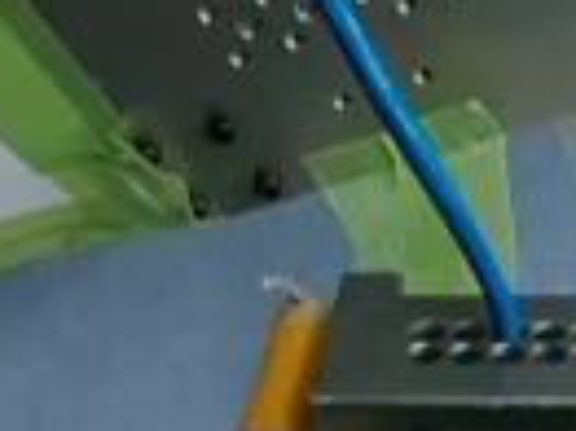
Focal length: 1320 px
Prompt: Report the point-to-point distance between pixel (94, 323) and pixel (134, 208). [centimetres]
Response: 16.0 centimetres.

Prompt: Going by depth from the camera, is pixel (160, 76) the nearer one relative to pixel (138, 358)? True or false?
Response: True.

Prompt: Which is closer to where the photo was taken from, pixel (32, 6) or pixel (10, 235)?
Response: Pixel (32, 6).

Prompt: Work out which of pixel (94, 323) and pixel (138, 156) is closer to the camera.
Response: Pixel (138, 156).

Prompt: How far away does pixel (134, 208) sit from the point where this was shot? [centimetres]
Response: 50.6 centimetres.

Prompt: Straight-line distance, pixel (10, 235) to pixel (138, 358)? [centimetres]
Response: 14.6 centimetres.

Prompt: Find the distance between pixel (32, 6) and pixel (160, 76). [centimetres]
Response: 4.6 centimetres.

